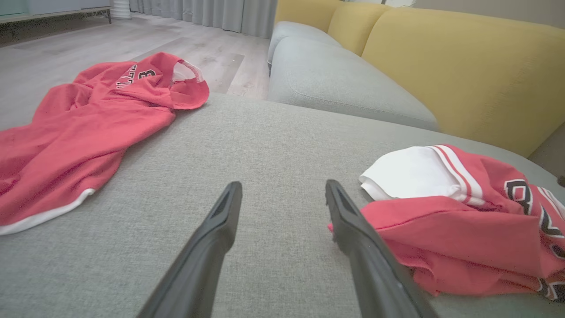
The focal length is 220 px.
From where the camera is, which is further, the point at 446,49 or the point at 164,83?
the point at 446,49

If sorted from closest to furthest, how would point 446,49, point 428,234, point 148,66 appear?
point 428,234
point 148,66
point 446,49

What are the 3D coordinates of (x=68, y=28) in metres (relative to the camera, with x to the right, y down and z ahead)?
(-1.958, -1.275, 1.833)

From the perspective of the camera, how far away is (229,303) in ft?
0.499

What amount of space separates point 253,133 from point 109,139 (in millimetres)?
167

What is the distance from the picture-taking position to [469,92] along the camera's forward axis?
2.230 ft

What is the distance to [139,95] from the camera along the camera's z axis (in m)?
0.278

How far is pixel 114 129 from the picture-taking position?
0.237m

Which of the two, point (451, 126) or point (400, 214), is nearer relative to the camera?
point (400, 214)

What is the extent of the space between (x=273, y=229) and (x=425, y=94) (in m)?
0.956

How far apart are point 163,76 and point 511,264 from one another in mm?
476

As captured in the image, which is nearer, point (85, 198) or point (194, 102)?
point (85, 198)

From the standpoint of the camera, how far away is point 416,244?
0.173 metres

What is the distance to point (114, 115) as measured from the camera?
24.9 cm

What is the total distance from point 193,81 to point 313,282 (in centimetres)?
35.4

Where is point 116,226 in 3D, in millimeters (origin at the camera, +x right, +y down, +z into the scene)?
(-138, 48, 174)

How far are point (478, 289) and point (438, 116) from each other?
78.2cm

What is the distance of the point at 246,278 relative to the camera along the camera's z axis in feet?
0.541

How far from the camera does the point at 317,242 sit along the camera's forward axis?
197 millimetres

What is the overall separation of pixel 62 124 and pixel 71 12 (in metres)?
2.577

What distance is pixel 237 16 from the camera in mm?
3195

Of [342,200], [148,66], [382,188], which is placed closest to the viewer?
[342,200]

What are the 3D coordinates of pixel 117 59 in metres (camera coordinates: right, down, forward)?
(-1.155, -0.764, 1.460)
